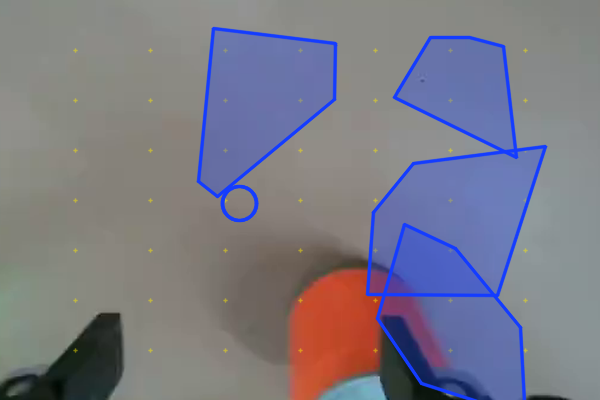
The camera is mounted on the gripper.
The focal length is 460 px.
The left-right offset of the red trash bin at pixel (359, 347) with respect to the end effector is 82 millimetres right.
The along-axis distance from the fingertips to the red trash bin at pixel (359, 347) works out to 271 millimetres.
